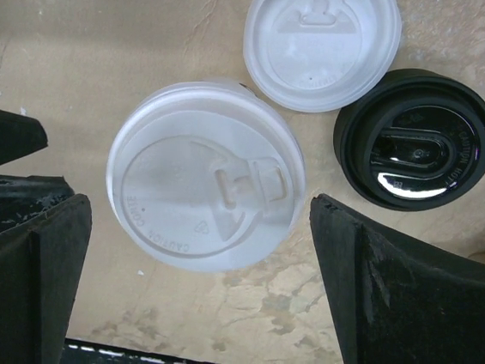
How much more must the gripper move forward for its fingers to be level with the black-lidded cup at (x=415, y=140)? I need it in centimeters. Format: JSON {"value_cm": 6.6}
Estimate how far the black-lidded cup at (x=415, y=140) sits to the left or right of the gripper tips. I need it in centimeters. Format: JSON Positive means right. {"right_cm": 12.6}
